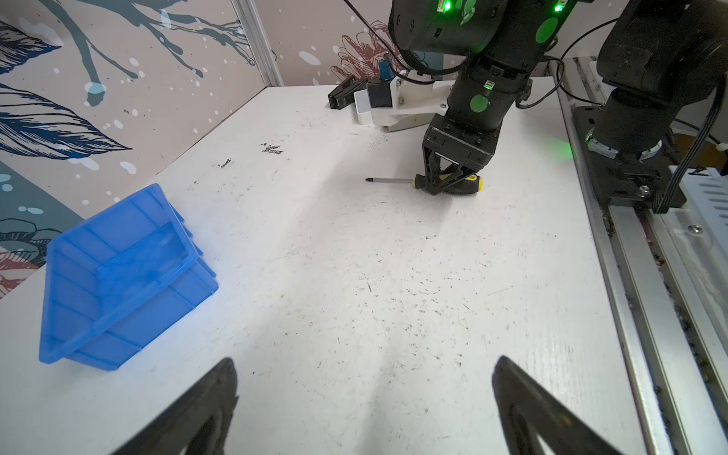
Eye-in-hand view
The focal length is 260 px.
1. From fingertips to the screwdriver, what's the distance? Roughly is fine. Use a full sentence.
The distance from the fingertips to the screwdriver is 274 mm.
